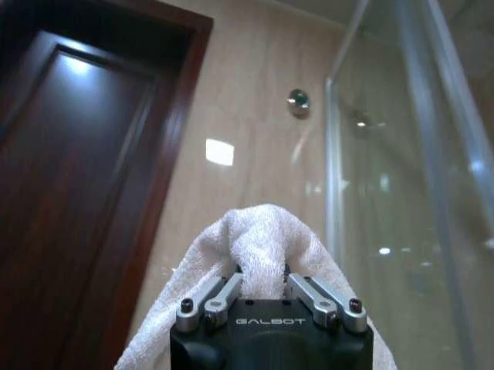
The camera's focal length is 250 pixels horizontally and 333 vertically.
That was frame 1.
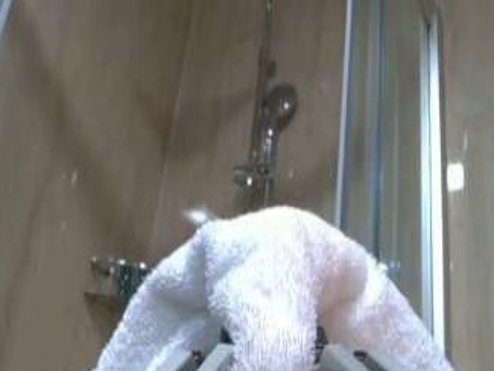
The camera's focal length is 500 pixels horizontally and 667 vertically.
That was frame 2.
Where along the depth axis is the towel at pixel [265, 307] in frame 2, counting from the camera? about 0.195 metres
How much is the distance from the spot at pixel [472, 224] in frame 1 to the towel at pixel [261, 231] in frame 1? about 0.332 metres
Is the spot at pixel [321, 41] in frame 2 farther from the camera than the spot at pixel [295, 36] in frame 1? yes
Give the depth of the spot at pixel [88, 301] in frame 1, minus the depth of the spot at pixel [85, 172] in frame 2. -0.608 metres
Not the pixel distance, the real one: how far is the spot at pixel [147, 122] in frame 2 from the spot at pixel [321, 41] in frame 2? about 0.558 metres
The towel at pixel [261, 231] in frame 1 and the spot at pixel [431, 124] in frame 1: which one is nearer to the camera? the towel at pixel [261, 231] in frame 1
